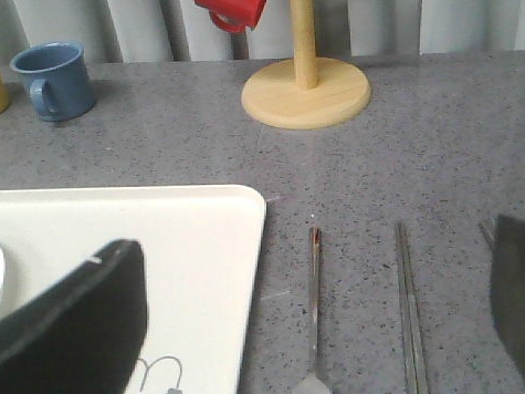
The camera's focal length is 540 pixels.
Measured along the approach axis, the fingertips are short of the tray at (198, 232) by 0.29 m.
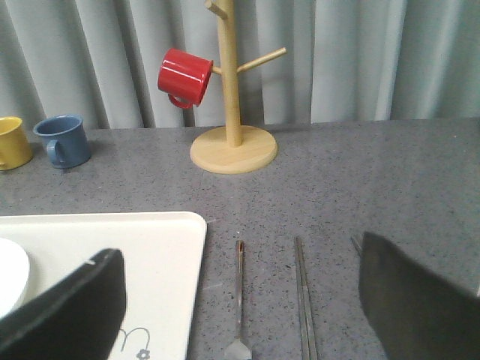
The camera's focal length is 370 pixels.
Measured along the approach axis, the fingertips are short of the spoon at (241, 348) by 0.16 m.
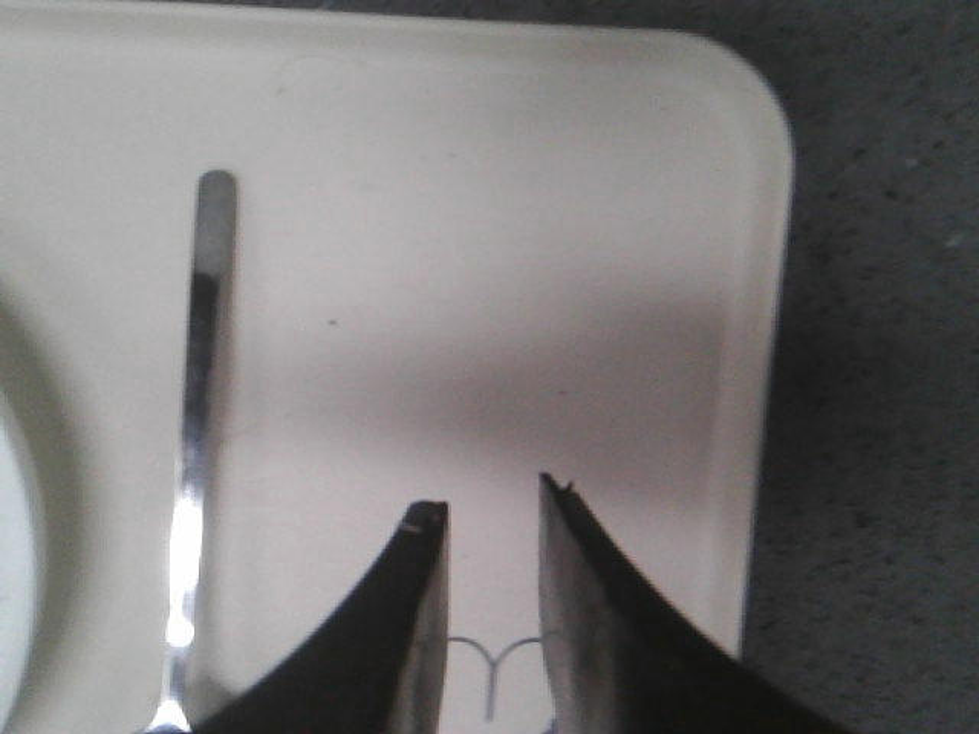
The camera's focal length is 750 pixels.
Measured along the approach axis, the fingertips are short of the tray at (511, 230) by 0.10 m.
